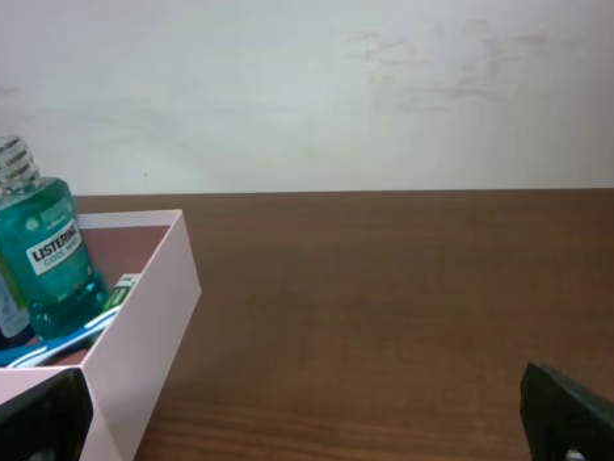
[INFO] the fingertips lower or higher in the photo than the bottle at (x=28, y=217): lower
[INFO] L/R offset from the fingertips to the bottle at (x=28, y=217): 21 cm to the left
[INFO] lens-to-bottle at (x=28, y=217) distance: 33 cm
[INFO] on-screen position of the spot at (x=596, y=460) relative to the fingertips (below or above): below
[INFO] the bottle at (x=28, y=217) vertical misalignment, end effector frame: 5 cm down
